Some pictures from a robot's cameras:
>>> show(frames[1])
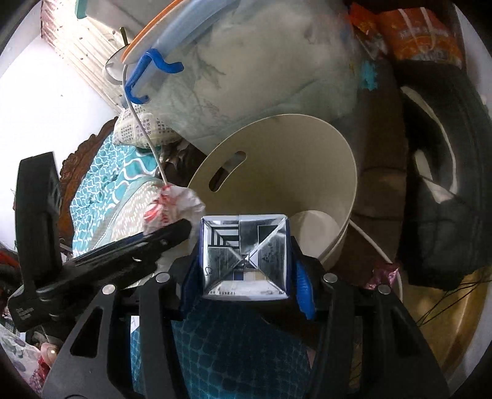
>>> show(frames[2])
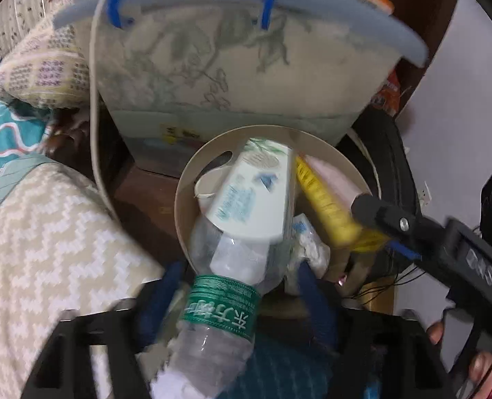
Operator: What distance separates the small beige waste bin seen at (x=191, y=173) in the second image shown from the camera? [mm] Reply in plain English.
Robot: From the look of it, the small beige waste bin seen at (x=191, y=173) in the second image shown is 210 mm from the camera.
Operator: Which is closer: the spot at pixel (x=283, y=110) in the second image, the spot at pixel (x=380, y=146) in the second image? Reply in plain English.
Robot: Of the two, the spot at pixel (x=283, y=110) in the second image and the spot at pixel (x=380, y=146) in the second image, the one nearest the camera is the spot at pixel (x=283, y=110) in the second image.
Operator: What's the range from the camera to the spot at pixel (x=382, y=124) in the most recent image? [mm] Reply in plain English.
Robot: The spot at pixel (x=382, y=124) in the most recent image is at a depth of 644 mm.
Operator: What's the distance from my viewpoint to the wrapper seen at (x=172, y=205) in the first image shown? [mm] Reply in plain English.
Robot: The range from the camera to the wrapper seen at (x=172, y=205) in the first image shown is 165 mm.
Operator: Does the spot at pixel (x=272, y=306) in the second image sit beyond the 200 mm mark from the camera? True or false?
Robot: false
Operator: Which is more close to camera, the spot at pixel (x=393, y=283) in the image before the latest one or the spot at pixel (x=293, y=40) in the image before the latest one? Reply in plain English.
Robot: Of the spot at pixel (x=393, y=283) in the image before the latest one and the spot at pixel (x=293, y=40) in the image before the latest one, the one in front from the camera's view is the spot at pixel (x=293, y=40) in the image before the latest one.
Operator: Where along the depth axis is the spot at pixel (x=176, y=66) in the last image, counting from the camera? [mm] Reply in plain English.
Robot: The spot at pixel (x=176, y=66) in the last image has a depth from the camera of 200 mm.
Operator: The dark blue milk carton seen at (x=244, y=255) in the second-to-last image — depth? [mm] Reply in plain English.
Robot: The dark blue milk carton seen at (x=244, y=255) in the second-to-last image lies at roughly 95 mm from the camera.
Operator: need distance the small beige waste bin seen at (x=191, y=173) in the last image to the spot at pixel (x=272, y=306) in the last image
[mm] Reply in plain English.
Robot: The spot at pixel (x=272, y=306) in the last image lies at a distance from the small beige waste bin seen at (x=191, y=173) in the last image of about 148 mm.
